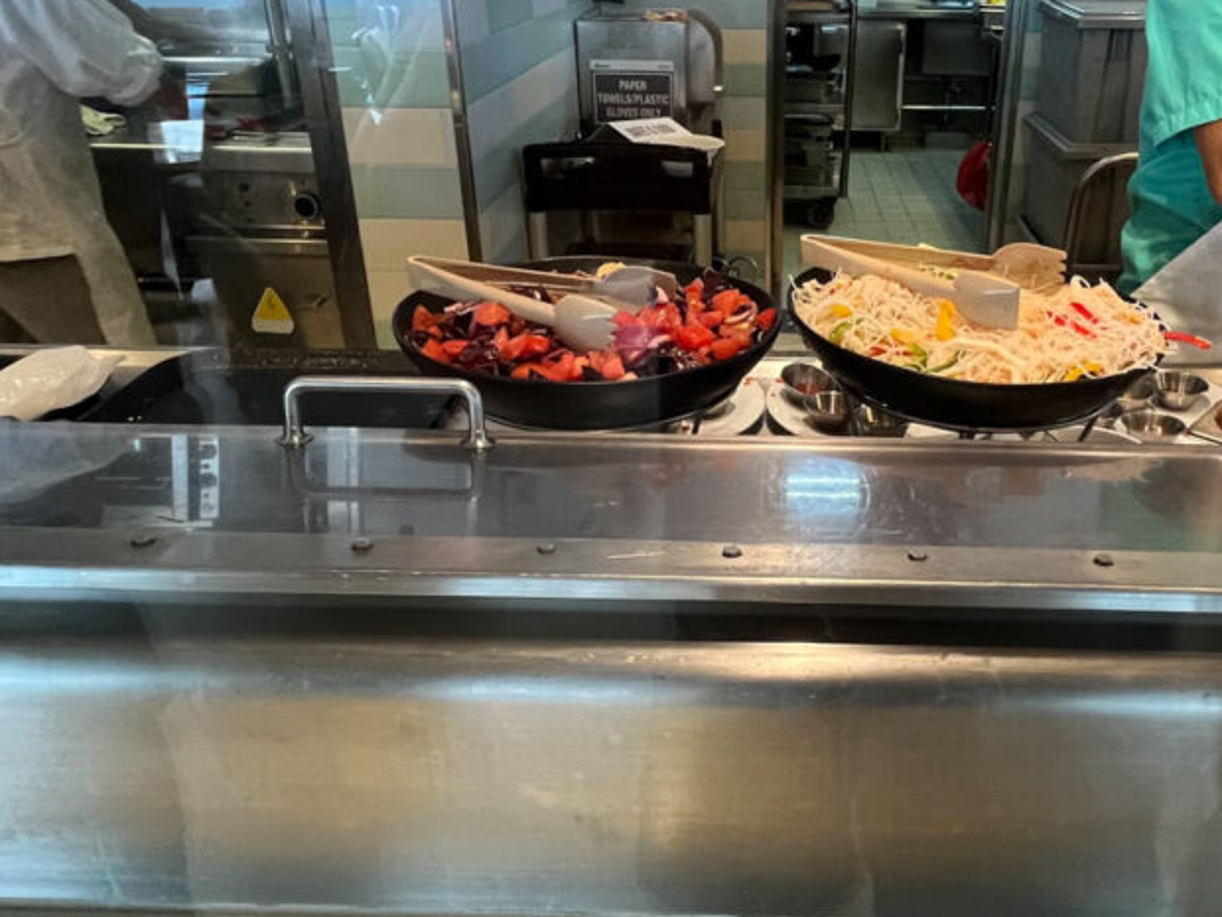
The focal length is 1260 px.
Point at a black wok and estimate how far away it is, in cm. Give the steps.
Location: (594, 395)
Edges: (412, 361), (747, 369)
Size in pixels = √((747 − 412)² + (369 − 361)²) = 335 px
Physical size ≈ 33.7 cm
Depth = focal length × physical size / size in pixels = 1260 × 33.7 / 335 = 126.8 cm
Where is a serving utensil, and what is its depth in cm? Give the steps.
Location: (606, 284)
Edges: (410, 263), (680, 288)
Size in pixels = √((680 − 410)² + (288 − 263)²) = 271 px
Physical size ≈ 30.4 cm
Depth = focal length × physical size / size in pixels = 1260 × 30.4 / 271 = 141.3 cm
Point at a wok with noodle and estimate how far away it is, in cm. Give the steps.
Location: (964, 395)
Edges: (807, 342), (1154, 365)
Size in pixels = √((1154 − 807)² + (365 − 342)²) = 348 px
Physical size ≈ 35.2 cm
Depth = focal length × physical size / size in pixels = 1260 × 35.2 / 348 = 127.4 cm
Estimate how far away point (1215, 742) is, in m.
1.079
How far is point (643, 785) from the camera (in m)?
1.090
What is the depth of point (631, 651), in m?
1.075
